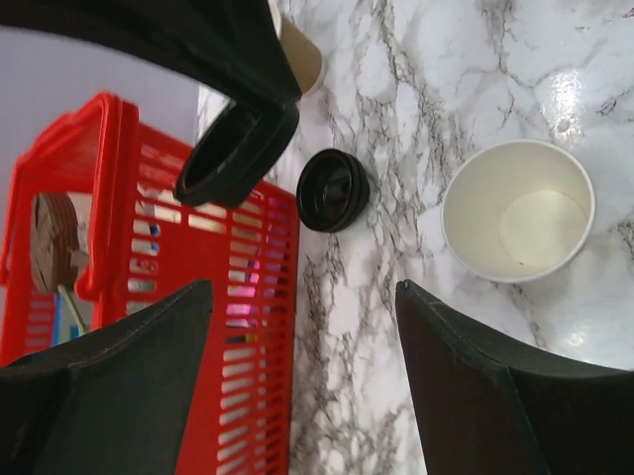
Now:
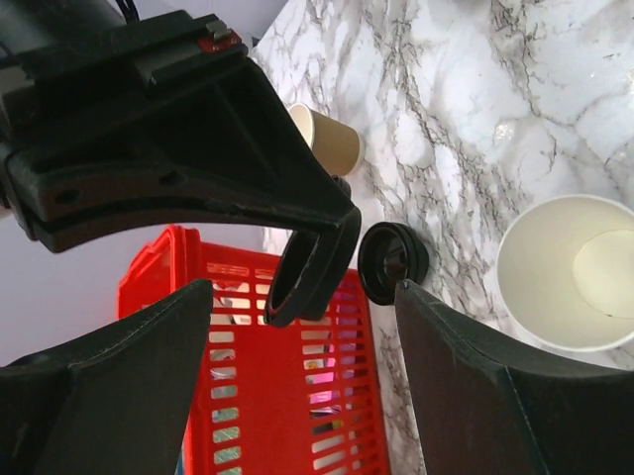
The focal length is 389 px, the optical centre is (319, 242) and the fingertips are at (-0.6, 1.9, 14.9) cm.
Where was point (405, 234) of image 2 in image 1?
[353, 163]
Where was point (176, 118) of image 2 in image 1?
out of view
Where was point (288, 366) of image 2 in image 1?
[212, 273]
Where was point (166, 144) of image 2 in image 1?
out of view
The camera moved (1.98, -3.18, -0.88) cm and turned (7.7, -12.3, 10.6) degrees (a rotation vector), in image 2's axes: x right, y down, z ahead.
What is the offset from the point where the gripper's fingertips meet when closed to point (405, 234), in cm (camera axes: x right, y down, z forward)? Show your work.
Same point in image 1: (353, 163)
Lens distortion: small
With the camera's turn undone = (353, 163) rotated by (-7.7, 12.3, -10.6) degrees = (427, 201)
Disparity in y = 201 - 234 = -33 px
Pixels from centre = 201 - 242 = -41 px
Depth = (focal length × move down - pixels from centre × move ahead) / disparity = (389 × (-3.18) - (-41) × (-0.88)) / (-33) = (-1237.02 - 36.08) / (-33) = -1273.1 / (-33) = 38.6 cm
Right of the camera = (x - centre x) × depth / focal length = (405 - 319) × 38.6 / 389 = 8.5 cm
Down from the camera = (y - centre y) × depth / focal length = (234 - 242) × 38.6 / 389 = -0.8 cm
From the fingertips = (right, down, depth) - fingertips = (8.5, -0.8, 38.6) - (-0.6, 1.9, 14.9) = (9.1, -2.7, 23.7) cm
If I closed now, would that point be between the fingertips? no
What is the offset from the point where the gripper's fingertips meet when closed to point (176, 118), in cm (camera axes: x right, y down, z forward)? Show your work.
Same point in image 1: out of view, so can't triangulate
Depth by eye ≈ 14.7 cm
Right of the camera = (x - centre x) × depth / focal length = (176 - 319) × 14.7 / 389 = -5.4 cm
Down from the camera = (y - centre y) × depth / focal length = (118 - 242) × 14.7 / 389 = -4.7 cm
From the fingertips = (right, down, depth) - fingertips = (-5.4, -4.7, 14.7) - (-0.6, 1.9, 14.9) = (-4.8, -6.6, -0.2) cm
If I closed now, would that point be between the fingertips? no
